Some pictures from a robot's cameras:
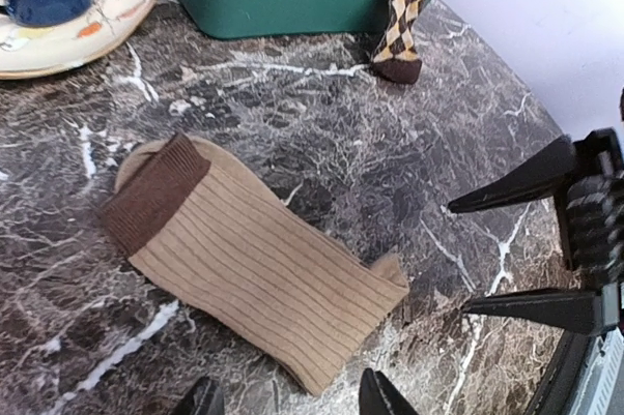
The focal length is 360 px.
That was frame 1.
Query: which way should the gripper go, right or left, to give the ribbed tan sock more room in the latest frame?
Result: Right.
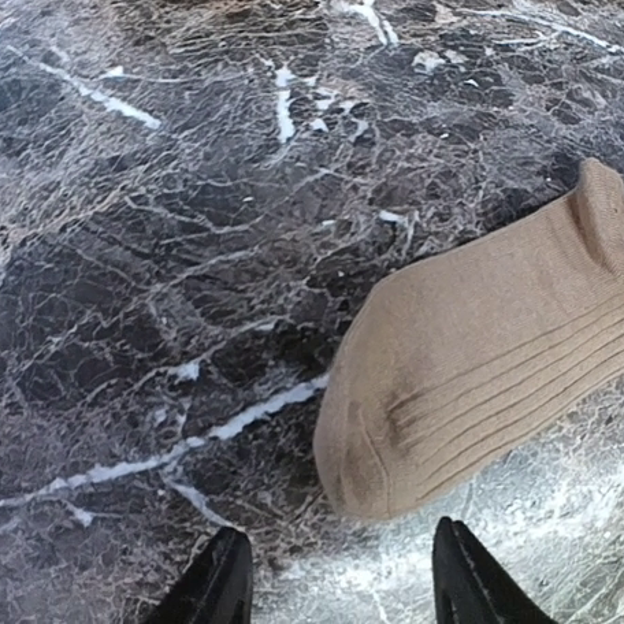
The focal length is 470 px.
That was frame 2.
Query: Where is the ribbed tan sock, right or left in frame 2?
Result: Right.
